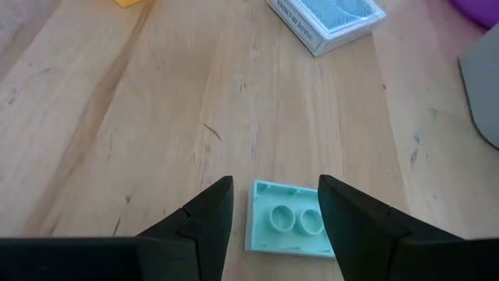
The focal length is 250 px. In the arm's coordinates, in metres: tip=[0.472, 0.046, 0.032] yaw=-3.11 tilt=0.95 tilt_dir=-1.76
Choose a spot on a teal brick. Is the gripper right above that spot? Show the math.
Teal brick: at (288, 222)
Where the gripper would land: (260, 199)
Offset right in the image ≈ 0.014 m
Offset up in the image ≈ -0.010 m
Image right, in the arm's axes = (cos(yaw), sin(yaw)) = (cos(-3.11), sin(-3.11)) = (-1.000, -0.032)
Image up, in the arm's axes = (-sin(yaw), cos(yaw)) = (0.032, -1.000)
Move = offset right × image right + offset up × image up = 0.014 × (-1.000, -0.032) + (-0.010) × (0.032, -1.000) = (-0.014, 0.010) m
Goal = tip + move = (0.472, 0.046) + (-0.014, 0.010) = (0.458, 0.056) m
Distance to move = √((-0.014)² + 0.010²) = 0.017 m
Lined up (within 0.02 m)? 0.017 < 0.02, so yes
